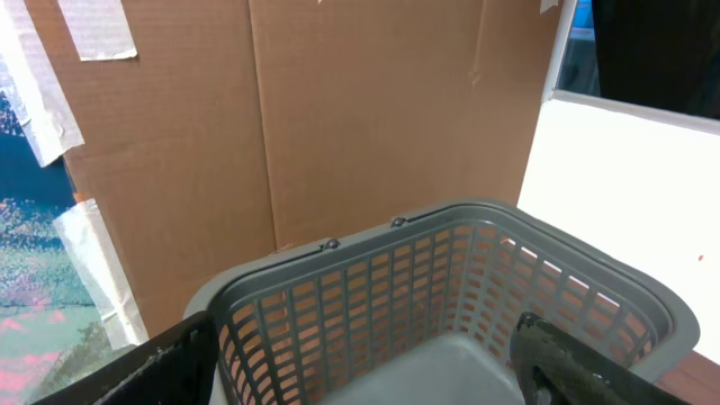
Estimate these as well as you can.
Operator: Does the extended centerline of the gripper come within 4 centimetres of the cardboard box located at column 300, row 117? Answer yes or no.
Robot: no
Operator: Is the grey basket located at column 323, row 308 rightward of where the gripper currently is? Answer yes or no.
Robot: no
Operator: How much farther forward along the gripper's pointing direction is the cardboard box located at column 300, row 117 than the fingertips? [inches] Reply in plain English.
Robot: Projected onto the approach axis, the distance from the fingertips to the cardboard box located at column 300, row 117 comes to 16.0 inches.
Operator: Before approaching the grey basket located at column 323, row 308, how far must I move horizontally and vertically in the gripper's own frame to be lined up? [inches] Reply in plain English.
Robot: Aligning the claw with the grey basket located at column 323, row 308 in the gripper's own frame takes 1.8 inches left and 9.0 inches down.
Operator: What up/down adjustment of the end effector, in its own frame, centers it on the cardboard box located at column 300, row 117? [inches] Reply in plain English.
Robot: For the arm to point straight at the cardboard box located at column 300, row 117, its up/down shift in gripper coordinates is 1.5 inches down.
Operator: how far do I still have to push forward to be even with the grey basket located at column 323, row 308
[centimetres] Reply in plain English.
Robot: In the gripper's forward direction, the gap from the tips to the grey basket located at column 323, row 308 measures 26.1 centimetres.
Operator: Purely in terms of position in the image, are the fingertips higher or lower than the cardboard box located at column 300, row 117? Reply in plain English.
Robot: The fingertips are lower in the image.
